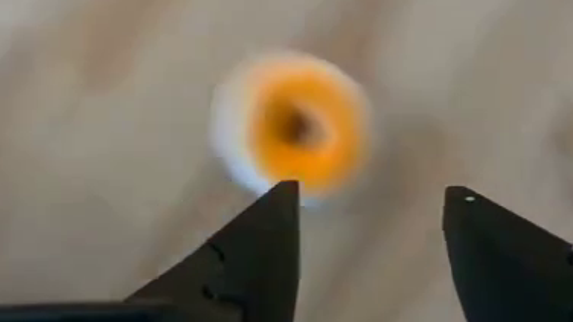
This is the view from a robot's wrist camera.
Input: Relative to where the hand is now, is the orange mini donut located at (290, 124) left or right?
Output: Looks like left.
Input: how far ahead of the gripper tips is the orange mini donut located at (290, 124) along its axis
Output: 73 mm or so.
